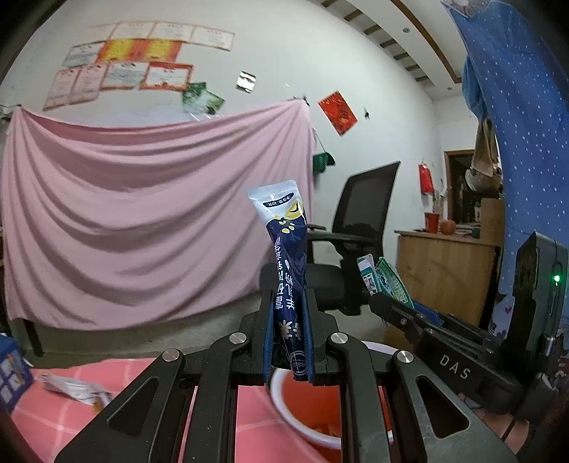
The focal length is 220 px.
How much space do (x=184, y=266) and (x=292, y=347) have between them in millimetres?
1006

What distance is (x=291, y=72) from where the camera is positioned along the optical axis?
48.25 inches

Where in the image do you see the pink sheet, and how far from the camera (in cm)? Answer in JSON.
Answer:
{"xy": [142, 228], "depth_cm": 83.0}

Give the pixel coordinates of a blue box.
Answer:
[11, 370]

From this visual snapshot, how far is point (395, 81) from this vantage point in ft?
6.626

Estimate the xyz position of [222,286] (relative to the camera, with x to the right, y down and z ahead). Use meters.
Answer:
(-0.324, 0.239, 1.084)

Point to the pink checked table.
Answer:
(53, 424)

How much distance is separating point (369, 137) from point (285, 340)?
2023 millimetres

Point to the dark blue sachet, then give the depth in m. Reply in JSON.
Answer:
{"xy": [289, 271], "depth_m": 0.123}

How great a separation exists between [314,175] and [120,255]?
1225 mm

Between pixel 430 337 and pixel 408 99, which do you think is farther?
pixel 408 99

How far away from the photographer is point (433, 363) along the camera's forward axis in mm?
81

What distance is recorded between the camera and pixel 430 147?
101.11 inches

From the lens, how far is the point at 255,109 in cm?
110.3

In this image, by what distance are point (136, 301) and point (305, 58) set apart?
1.972 metres

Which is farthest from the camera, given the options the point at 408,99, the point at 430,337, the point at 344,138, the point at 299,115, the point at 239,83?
the point at 408,99

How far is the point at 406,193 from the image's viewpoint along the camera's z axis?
2.090m

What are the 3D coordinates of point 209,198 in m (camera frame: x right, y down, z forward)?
(-0.363, -0.205, 1.001)

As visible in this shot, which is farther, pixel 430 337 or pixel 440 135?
pixel 440 135

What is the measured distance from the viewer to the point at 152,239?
2.849 ft

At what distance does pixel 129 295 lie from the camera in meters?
0.802
